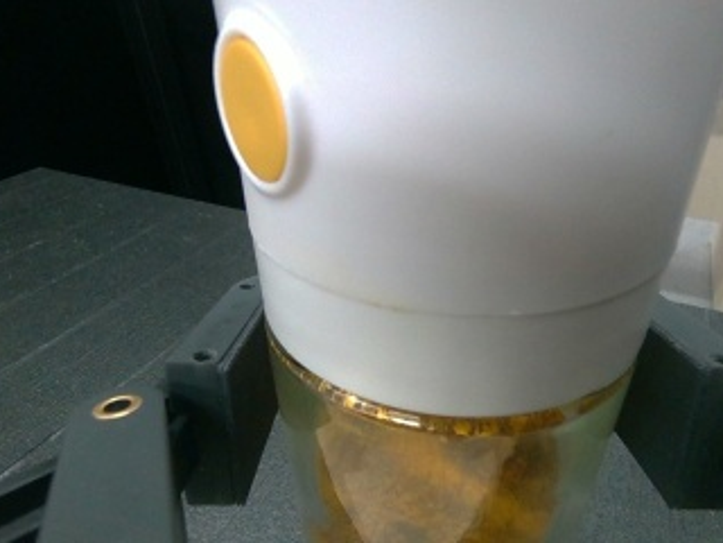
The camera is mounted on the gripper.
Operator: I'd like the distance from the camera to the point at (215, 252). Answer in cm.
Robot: 33.3 cm.
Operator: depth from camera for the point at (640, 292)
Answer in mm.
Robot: 60 mm.
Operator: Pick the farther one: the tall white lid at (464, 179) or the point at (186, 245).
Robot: The point at (186, 245).
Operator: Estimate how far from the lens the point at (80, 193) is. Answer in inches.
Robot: 17.2 in.
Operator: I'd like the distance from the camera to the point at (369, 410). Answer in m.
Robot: 0.065 m.
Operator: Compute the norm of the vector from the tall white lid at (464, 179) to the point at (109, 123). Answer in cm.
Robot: 157.8 cm.
